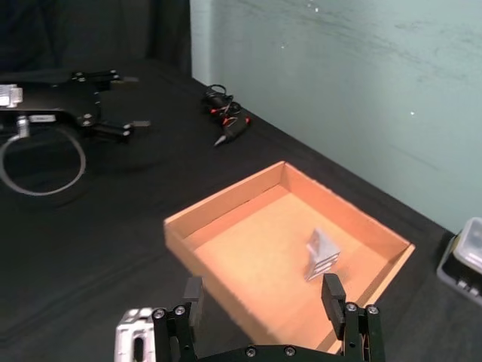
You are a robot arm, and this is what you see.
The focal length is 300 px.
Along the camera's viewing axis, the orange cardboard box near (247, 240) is 35.7 centimeters out.
